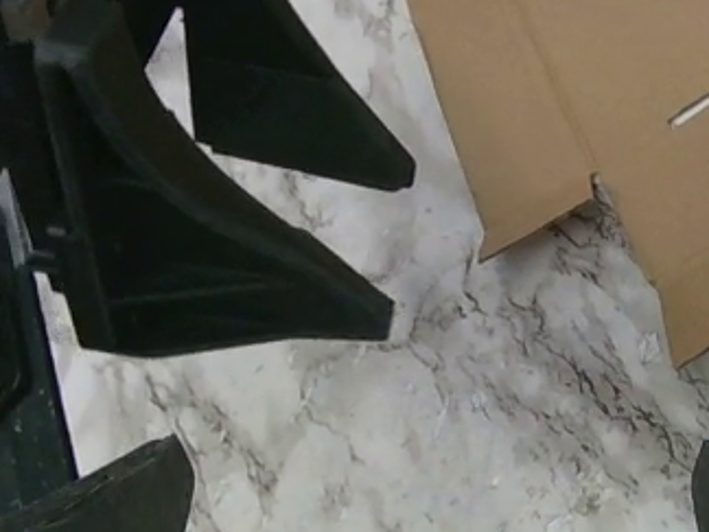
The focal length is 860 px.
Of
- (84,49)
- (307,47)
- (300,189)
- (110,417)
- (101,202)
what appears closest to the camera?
(84,49)

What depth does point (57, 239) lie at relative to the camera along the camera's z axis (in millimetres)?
218

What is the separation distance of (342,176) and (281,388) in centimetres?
12.3

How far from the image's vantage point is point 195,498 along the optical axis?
0.400 m

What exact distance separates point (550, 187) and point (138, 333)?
163 mm

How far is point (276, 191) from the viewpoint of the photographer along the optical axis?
44.8cm

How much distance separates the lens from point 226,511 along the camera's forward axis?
15.07 inches

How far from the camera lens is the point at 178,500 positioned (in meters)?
0.146

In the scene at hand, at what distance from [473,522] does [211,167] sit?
0.507 ft

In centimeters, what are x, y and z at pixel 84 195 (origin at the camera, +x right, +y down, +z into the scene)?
(-6.0, -1.5, 20.5)

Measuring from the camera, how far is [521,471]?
288 mm

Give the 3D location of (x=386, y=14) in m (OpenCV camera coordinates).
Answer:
(0.017, -0.124, 0.443)

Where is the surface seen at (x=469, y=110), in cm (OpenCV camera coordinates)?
(5.0, -6.6, 37.5)

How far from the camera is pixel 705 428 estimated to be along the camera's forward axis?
249mm

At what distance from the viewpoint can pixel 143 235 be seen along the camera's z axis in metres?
0.232

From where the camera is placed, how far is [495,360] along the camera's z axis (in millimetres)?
314

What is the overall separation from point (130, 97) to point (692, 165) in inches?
7.39

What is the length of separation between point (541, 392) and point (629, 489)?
49 millimetres

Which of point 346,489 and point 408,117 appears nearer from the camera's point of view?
point 346,489

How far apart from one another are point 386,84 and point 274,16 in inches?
6.24

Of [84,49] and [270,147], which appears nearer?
[84,49]

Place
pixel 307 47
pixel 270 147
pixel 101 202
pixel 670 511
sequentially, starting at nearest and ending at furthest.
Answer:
1. pixel 101 202
2. pixel 670 511
3. pixel 307 47
4. pixel 270 147

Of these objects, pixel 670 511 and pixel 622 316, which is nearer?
pixel 670 511
